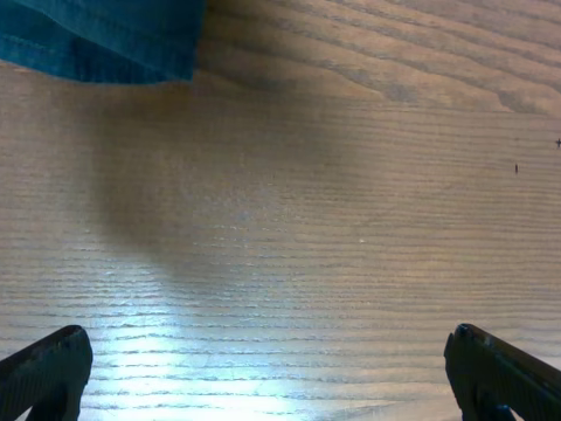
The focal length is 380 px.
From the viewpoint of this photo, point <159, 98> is 19.6cm away.
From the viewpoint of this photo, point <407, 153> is 23.0cm away.
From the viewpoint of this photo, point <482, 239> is 24.3cm away.
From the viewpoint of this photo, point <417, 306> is 23.3cm away.
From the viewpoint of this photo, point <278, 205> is 21.2cm away.
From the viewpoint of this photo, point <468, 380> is 8.7cm away.
